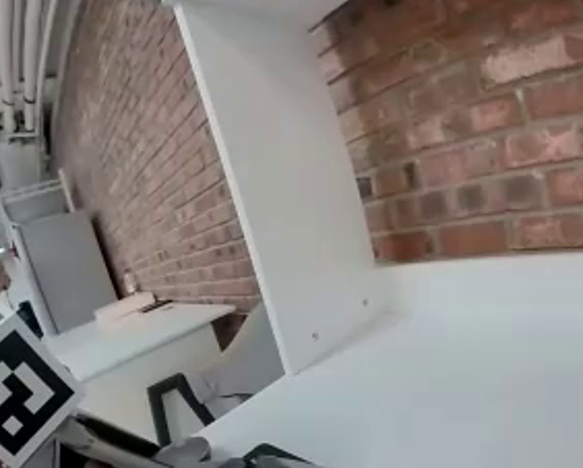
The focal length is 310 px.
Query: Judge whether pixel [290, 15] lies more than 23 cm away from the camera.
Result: Yes
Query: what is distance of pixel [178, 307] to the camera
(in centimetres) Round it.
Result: Its depth is about 125 cm.
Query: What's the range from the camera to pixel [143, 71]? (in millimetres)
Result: I'd estimate 1090 mm.
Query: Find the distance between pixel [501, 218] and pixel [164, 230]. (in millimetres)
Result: About 1209 mm.
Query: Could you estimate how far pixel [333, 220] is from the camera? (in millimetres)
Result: Close to 478 mm.
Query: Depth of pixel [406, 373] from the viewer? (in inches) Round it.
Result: Around 12 in.
